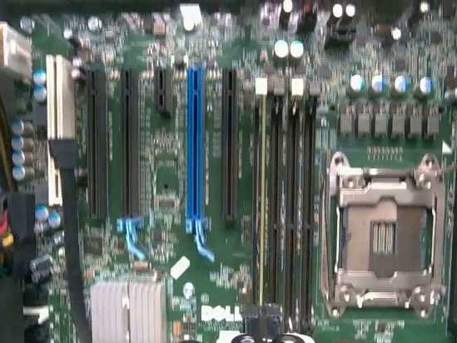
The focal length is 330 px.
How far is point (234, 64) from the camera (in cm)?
20.1
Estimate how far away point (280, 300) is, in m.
0.204
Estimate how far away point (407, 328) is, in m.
0.207
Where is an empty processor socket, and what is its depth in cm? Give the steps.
Pixel: (384, 233)
Edge pixels: (382, 306), (383, 169)
Apparent span = sqrt((383 - 382)^2 + (306 - 169)^2) = 137 px
True span ≈ 8.4 cm
Distance from the camera = focal length * true span / apparent span = 330 * 8.4 / 137 = 20.2 cm
